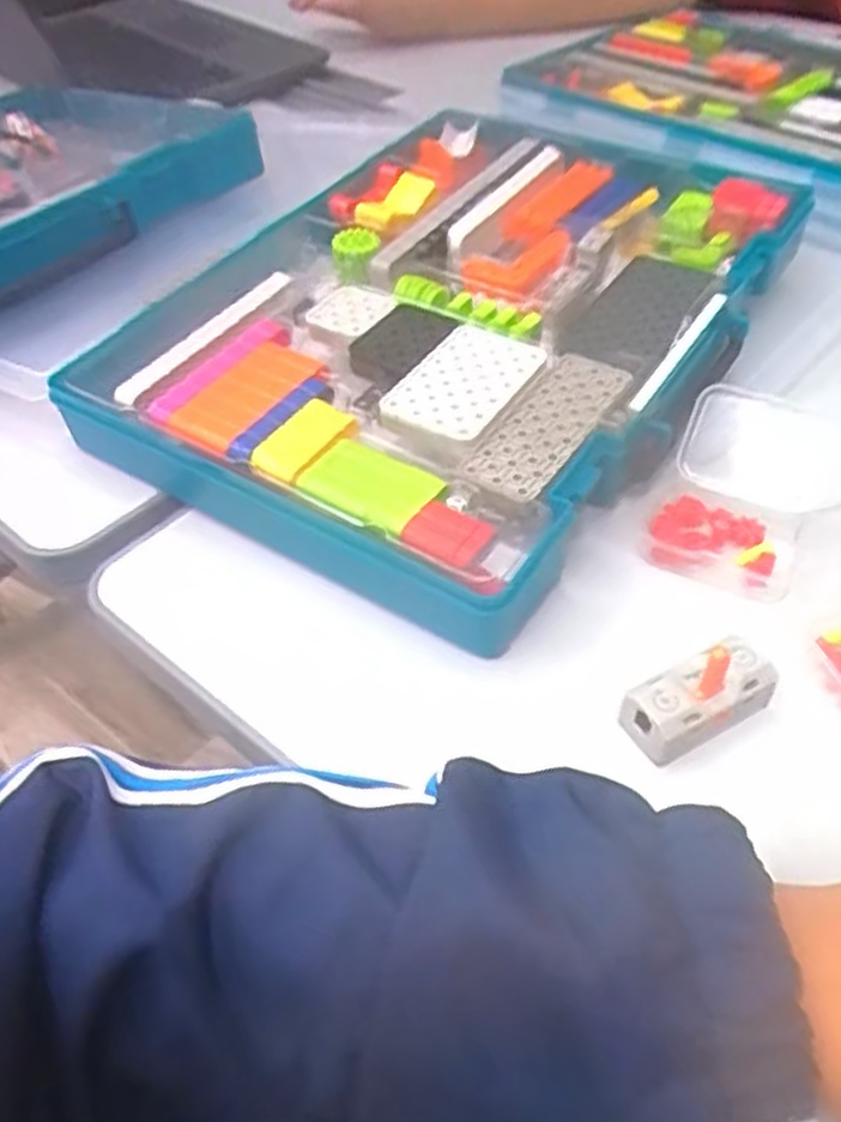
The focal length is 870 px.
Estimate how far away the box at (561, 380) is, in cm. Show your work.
Endpoints: (54, 374), (527, 622)
Actual size ≈ 29.4 cm
Size in pixels = sqrt((527 - 54)^2 + (622 - 374)^2) = 534 px
Depth = focal length * actual size / size in pixels = 870 * 29.4 / 534 = 47.9 cm
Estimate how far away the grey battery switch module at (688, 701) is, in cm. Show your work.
Endpoints: (630, 740), (767, 660)
Actual size ≈ 5.7 cm
Size in pixels = sqrt((767 - 630)^2 + (740 - 660)^2) = 159 px
Depth = focal length * actual size / size in pixels = 870 * 5.7 / 159 = 31.2 cm
